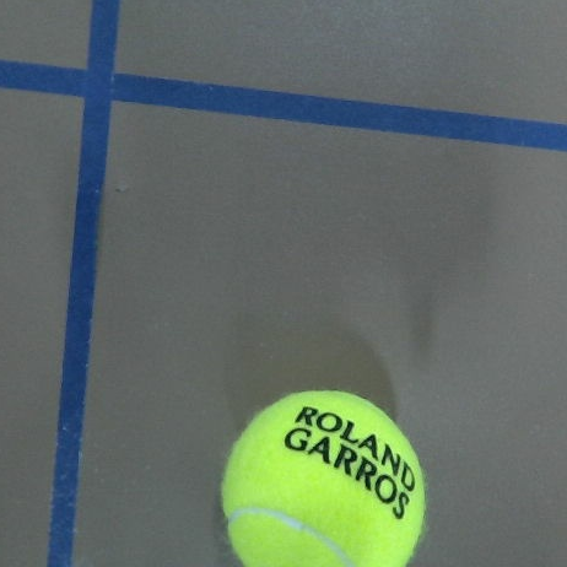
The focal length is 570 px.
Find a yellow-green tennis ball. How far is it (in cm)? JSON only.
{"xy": [324, 480], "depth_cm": 16.8}
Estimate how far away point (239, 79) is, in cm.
21.6
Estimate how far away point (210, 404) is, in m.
0.229
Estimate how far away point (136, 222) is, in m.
0.220
